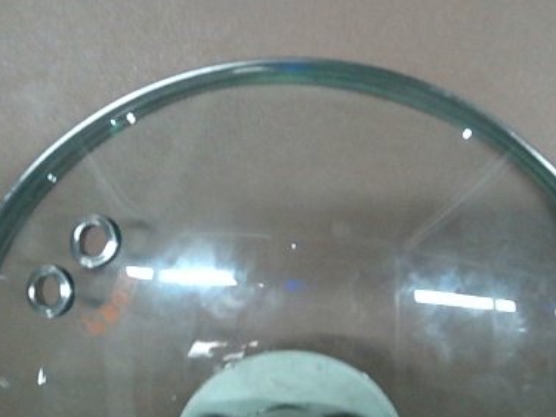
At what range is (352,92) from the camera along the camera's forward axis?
0.19m

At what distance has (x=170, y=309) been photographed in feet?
0.65

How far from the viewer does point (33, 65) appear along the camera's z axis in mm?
197

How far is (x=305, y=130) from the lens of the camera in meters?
0.19

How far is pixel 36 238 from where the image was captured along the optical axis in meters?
0.20

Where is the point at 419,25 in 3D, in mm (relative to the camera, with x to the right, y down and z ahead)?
(46, -59, 189)

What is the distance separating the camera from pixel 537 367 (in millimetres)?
194

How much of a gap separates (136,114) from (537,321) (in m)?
0.15

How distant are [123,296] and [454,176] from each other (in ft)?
0.39

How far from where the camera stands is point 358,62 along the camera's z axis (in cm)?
19.1

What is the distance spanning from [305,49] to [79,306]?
11.6 cm

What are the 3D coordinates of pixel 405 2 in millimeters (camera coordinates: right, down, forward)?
(42, -66, 189)

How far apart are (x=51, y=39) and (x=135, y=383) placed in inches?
4.66

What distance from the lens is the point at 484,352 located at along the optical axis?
0.19m

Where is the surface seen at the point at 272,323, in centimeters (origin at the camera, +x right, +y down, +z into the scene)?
(-0.2, 4.0, 19.8)

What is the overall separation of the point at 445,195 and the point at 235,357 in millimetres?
91

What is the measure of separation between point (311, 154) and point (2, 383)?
0.14 metres

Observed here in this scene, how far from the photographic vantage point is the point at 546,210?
0.623ft
